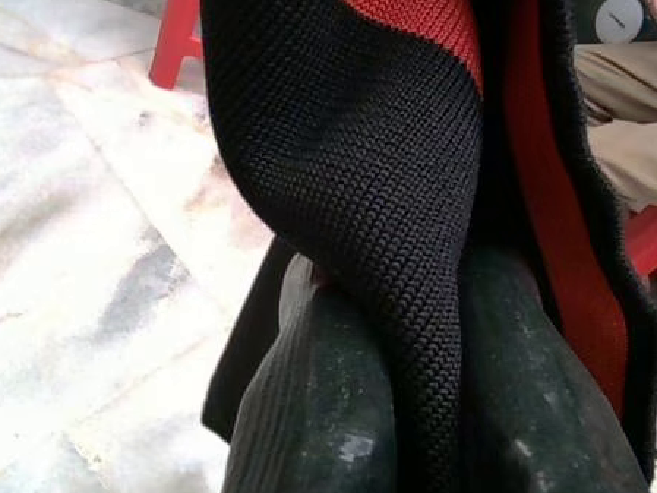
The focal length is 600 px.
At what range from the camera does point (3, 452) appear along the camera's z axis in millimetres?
742

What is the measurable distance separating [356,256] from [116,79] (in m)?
1.19

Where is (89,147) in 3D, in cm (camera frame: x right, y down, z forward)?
(-41.0, -17.2, 103.2)

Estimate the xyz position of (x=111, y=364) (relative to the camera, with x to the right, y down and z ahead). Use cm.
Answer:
(-30.0, 16.4, 84.4)

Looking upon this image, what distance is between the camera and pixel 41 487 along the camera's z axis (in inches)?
28.88

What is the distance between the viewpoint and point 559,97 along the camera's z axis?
7.3 cm

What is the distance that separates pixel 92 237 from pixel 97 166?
14.5 cm

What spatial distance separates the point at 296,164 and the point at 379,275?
0.051 feet

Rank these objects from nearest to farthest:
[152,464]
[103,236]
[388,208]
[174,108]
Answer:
[388,208]
[152,464]
[103,236]
[174,108]

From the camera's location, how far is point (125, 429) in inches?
31.58

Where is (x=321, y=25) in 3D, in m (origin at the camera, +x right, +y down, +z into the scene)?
(-0.001, -0.025, 0.065)

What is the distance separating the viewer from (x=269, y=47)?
0.07 m

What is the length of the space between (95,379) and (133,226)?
0.858 feet

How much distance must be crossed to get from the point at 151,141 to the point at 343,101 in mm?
1079

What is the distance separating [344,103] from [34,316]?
888 millimetres

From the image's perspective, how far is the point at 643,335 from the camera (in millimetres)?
81

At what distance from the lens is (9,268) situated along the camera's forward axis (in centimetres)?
87.1

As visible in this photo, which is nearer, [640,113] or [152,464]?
[152,464]

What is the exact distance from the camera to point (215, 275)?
976mm

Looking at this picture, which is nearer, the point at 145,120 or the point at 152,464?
the point at 152,464

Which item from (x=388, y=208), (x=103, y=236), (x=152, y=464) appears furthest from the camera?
(x=103, y=236)

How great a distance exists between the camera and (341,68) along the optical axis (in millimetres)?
67

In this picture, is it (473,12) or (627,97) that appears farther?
(627,97)
